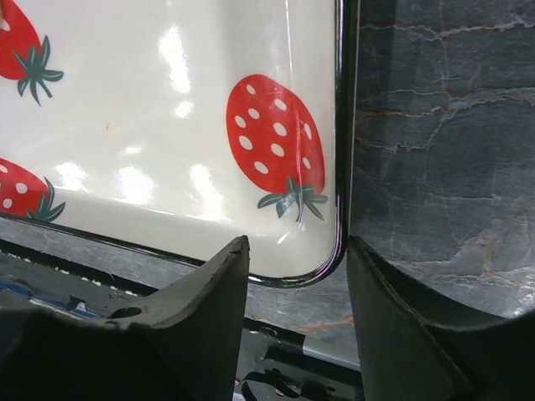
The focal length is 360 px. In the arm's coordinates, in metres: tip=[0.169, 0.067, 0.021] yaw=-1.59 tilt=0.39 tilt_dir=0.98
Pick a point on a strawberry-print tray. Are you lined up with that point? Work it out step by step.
Strawberry-print tray: at (150, 116)
Spot straight below the gripper: (305, 227)
Error right in the image ≈ -0.070 m
Error up in the image ≈ 0.041 m
Image right, in the arm's axes = (cos(yaw), sin(yaw)) = (cos(-1.59), sin(-1.59)) = (-0.019, -1.000)
Image up, in the arm's axes = (-sin(yaw), cos(yaw)) = (1.000, -0.019)
Move = error right × image right + error up × image up = -0.070 × (-0.019, -1.000) + 0.041 × (1.000, -0.019) = (0.042, 0.069) m
Target = tip + move = (0.169, 0.067) + (0.042, 0.069) = (0.211, 0.136) m
Length of the move = √(0.042² + 0.069²) = 0.081 m
Lined up (within 0.02 m)? 0.081 ≥ 0.02, so no
